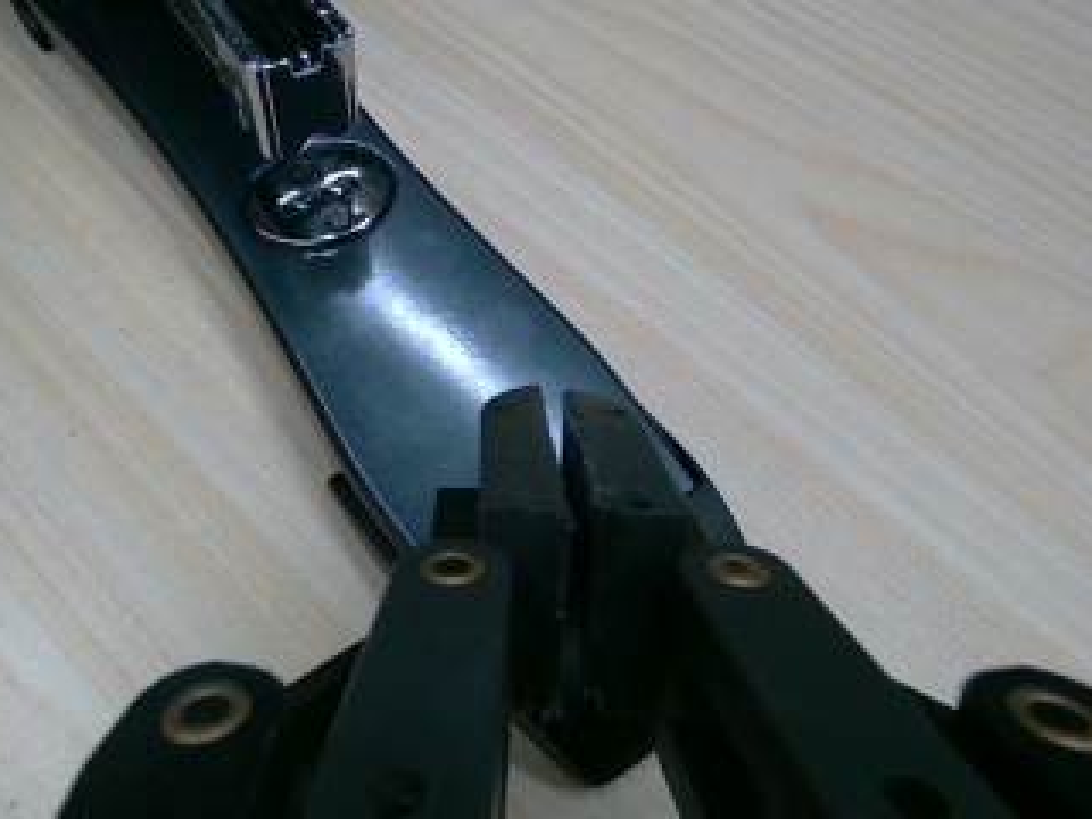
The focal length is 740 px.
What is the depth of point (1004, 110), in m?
0.190
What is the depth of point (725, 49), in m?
0.191
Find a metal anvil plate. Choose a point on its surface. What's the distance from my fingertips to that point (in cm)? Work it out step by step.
Where the fingertips would meet: at (545, 452), depth ≈ 11.2 cm
Metal anvil plate: at (315, 196), depth ≈ 13.4 cm
Forward = object depth − fingertip depth = 13.4 − 11.2 = 2.2 cm
Right of the fingertips ≈ -4.0 cm
Down from the fingertips ≈ -4.5 cm
Distance = √(forward² + right² + down²) = √(2.2² + (-4.0)² + (-4.5)²) = 6.4 cm
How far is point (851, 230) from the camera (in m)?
0.166
